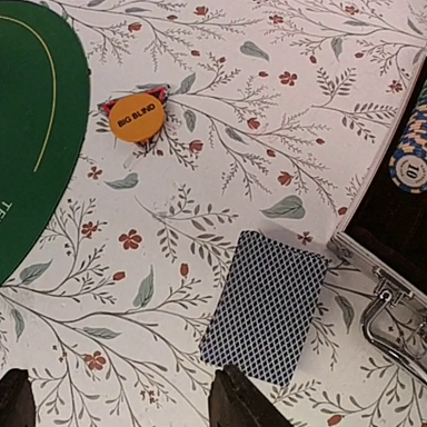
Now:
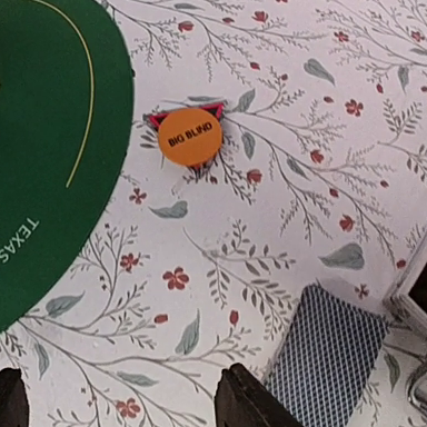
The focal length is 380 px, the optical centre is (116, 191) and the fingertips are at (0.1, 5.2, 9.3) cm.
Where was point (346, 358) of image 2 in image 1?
[289, 296]
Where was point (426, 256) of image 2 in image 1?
[362, 198]
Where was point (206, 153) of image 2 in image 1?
[151, 130]
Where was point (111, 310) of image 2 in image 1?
[76, 273]
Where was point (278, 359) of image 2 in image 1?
[221, 298]
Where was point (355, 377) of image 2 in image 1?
[300, 313]
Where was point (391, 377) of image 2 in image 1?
[346, 318]
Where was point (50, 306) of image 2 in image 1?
[23, 274]
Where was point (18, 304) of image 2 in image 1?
out of view
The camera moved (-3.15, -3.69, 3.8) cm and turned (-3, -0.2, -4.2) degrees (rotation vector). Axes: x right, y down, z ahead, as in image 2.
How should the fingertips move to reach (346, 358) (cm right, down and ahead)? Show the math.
Same point in image 1: (289, 296)
Lens distortion: too large to triangulate
Depth by eye ≈ 18.1 cm
Right of the camera ≈ 13.6 cm
Down from the camera ≈ 9.9 cm
From the fingertips = (right, down, depth) − fingertips = (13.6, 9.9, 18.1) − (0.1, 5.2, 9.3) = (13.5, 4.7, 8.8) cm
Between the fingers? no
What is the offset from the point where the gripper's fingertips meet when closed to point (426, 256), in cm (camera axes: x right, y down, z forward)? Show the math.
Same point in image 1: (362, 198)
Lens distortion: too large to triangulate
Depth by eye ≈ 18.3 cm
Right of the camera ≈ 19.7 cm
Down from the camera ≈ 4.1 cm
From the fingertips = (right, down, depth) − fingertips = (19.7, 4.1, 18.3) − (0.1, 5.2, 9.3) = (19.6, -1.1, 9.0) cm
Between the fingers? no
